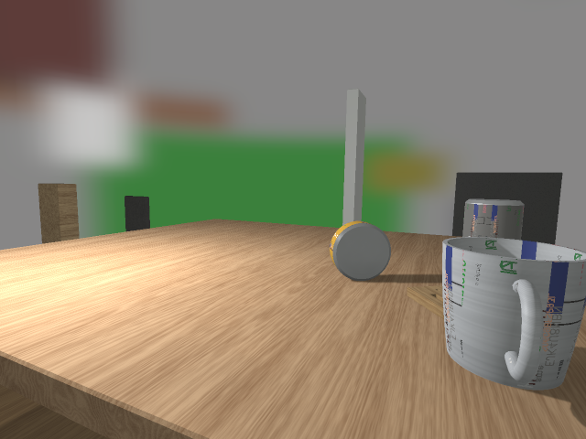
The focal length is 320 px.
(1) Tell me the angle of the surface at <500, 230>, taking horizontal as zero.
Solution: 90 deg
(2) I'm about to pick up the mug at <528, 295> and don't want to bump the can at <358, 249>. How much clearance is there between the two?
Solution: 16 cm
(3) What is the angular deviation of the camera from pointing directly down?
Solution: 84 deg
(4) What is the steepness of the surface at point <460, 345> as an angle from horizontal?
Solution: 82 deg
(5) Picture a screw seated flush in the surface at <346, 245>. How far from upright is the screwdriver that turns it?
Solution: 90 deg
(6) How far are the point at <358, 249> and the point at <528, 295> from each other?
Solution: 28 cm
